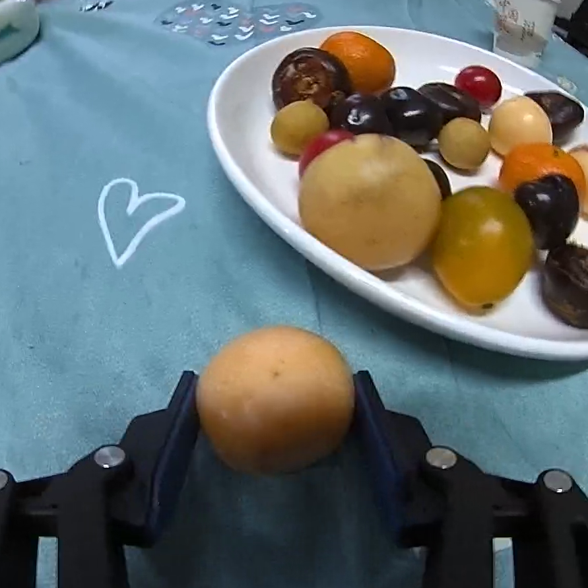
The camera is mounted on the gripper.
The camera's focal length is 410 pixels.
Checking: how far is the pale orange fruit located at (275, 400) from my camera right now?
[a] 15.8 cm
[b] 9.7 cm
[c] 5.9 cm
b
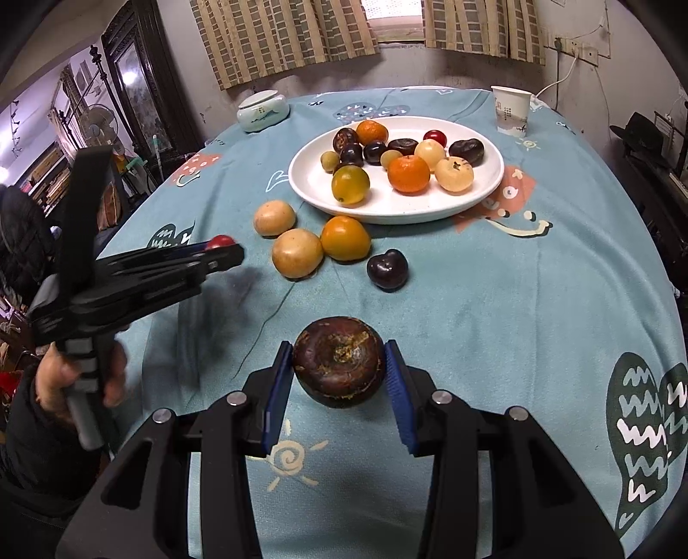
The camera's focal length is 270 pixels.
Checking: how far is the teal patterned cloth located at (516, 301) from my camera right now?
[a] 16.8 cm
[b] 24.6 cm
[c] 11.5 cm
a
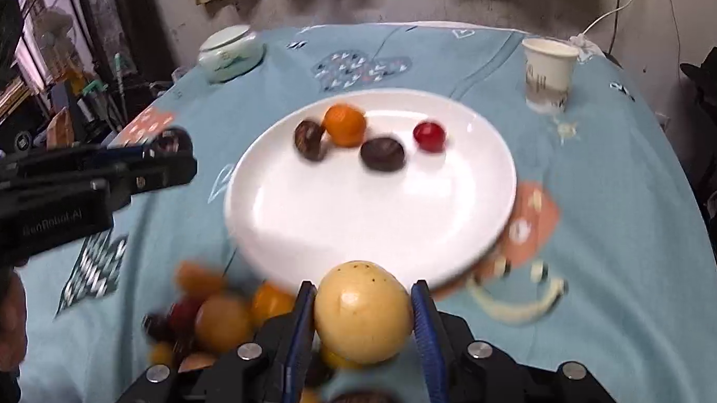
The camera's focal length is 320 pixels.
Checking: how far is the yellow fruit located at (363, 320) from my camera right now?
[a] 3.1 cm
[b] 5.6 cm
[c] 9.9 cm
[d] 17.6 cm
c
